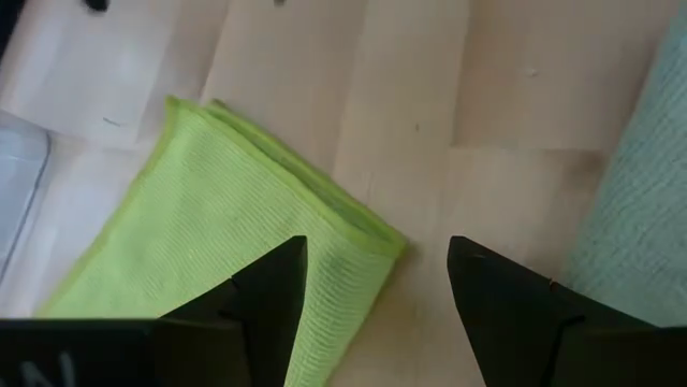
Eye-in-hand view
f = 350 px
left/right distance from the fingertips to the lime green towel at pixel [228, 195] left: 6.8 centimetres
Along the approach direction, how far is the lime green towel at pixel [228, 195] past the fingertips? 6.2 centimetres
